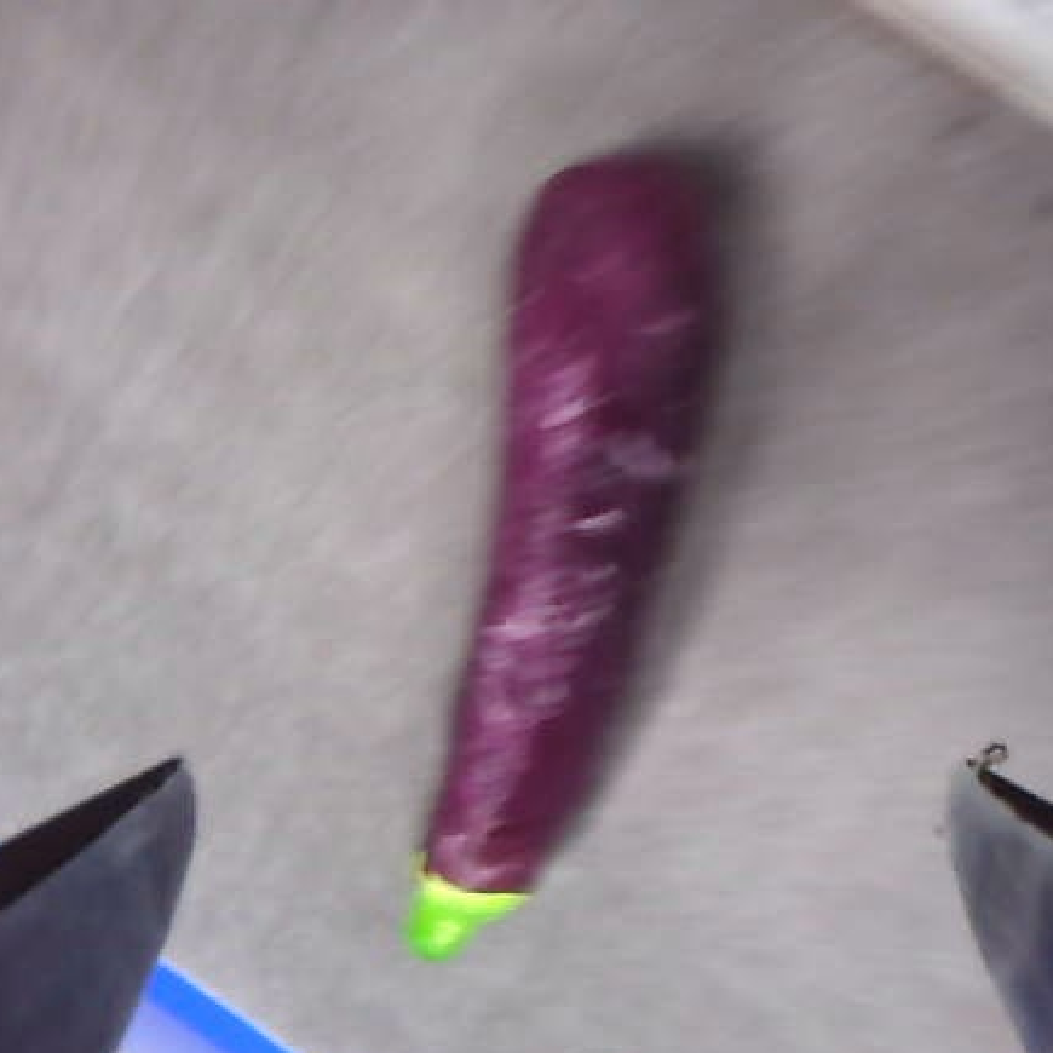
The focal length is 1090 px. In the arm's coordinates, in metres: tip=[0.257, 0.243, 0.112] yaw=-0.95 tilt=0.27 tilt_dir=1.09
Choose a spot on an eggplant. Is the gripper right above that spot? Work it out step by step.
Eggplant: at (577, 545)
Where the gripper would land: (631, 657)
Error right in the picture ≈ -0.010 m
Error up in the picture ≈ 0.023 m
Picture right, in the arm's axes = (cos(yaw), sin(yaw)) = (cos(-0.95), sin(-0.95)) = (0.582, -0.813)
Picture up, in the arm's axes = (-sin(yaw), cos(yaw)) = (0.813, 0.582)
Move = error right · picture right + error up · picture up = -0.010 · (0.582, -0.813) + 0.023 · (0.813, 0.582) = (0.013, 0.022) m
Target = tip + move = (0.257, 0.243) + (0.013, 0.022) = (0.270, 0.265) m
Distance to move = √(0.013² + 0.022²) = 0.026 m
Lined up (within 0.02 m)? 0.026 ≥ 0.02, so no
